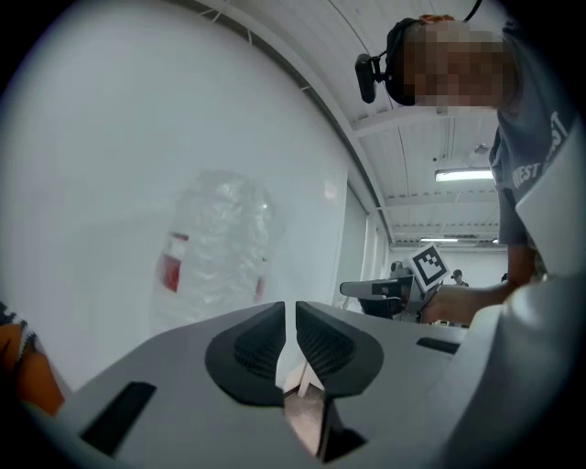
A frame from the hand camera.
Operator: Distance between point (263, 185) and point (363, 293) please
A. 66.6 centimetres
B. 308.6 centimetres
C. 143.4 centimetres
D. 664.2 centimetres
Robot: A. 66.6 centimetres
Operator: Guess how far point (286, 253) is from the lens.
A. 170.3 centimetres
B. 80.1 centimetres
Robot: B. 80.1 centimetres
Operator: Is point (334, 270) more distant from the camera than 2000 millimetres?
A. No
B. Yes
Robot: A. No
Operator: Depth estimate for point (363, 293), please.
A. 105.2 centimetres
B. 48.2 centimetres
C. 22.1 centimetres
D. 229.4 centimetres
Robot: C. 22.1 centimetres
